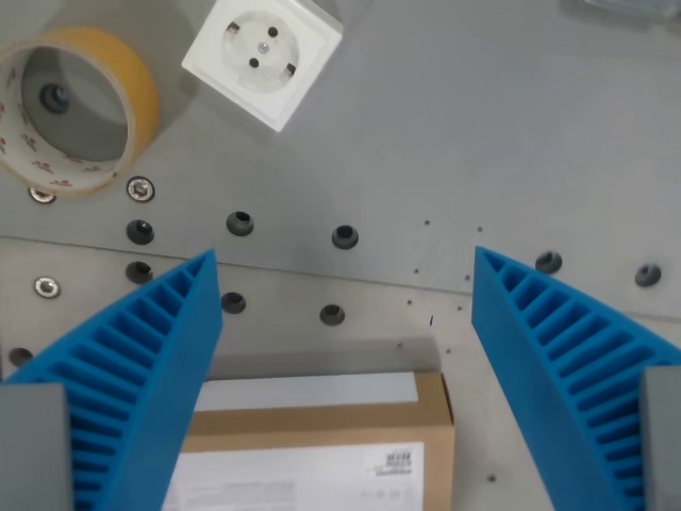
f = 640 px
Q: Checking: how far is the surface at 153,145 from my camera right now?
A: 40.4 centimeters.
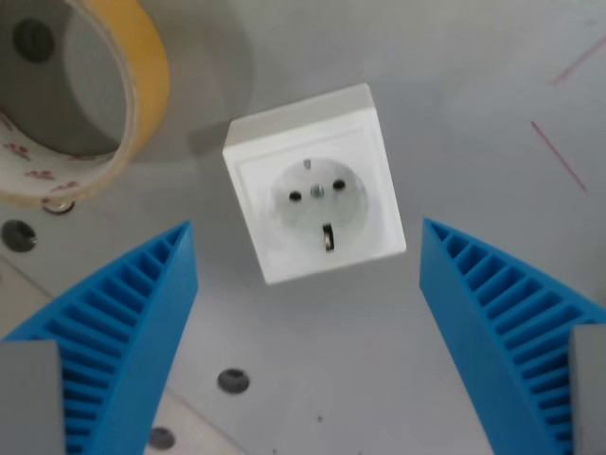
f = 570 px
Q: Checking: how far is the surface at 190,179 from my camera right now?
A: 27.5 centimeters.
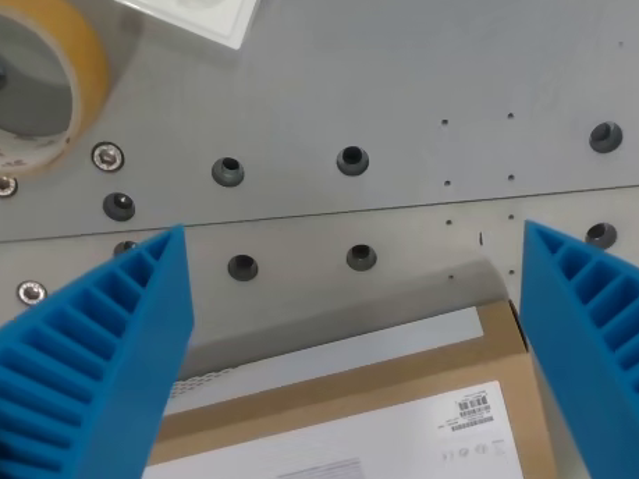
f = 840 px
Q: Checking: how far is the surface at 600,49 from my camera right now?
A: 44.2 centimeters.
